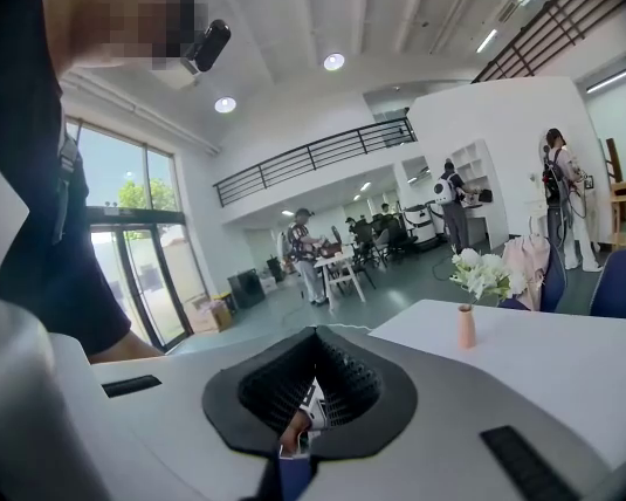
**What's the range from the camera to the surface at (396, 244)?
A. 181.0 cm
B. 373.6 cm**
B

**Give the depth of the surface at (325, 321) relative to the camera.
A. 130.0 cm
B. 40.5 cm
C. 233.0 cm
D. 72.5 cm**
C

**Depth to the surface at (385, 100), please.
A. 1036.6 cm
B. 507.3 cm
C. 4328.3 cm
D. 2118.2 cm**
B

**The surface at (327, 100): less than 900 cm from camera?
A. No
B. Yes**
B

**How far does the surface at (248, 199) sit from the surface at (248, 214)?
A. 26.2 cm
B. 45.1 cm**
B

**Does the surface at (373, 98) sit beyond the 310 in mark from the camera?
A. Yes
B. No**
B

